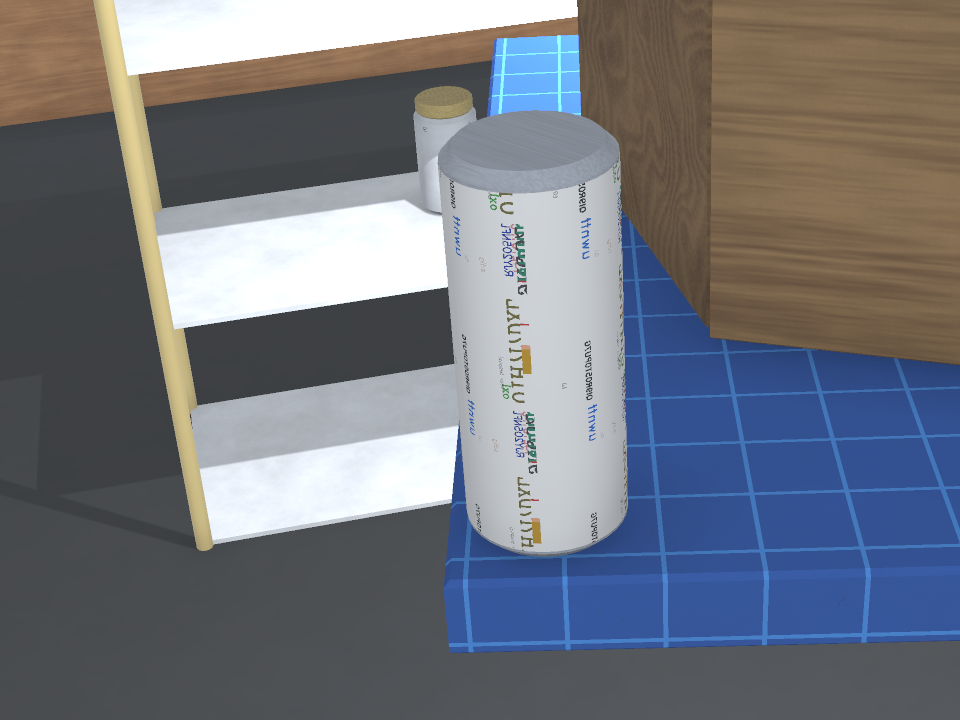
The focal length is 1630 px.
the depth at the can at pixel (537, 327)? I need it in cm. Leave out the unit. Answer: 47.2
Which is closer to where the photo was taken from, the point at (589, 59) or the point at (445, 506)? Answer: point at (589, 59)
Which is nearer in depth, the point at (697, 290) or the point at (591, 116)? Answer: point at (697, 290)
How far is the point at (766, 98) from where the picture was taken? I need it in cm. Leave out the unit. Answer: 57.2
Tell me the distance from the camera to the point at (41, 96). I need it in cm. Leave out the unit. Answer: 287.9
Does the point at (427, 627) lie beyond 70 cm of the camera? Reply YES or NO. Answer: YES
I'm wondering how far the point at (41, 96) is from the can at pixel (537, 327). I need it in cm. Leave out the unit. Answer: 257.5
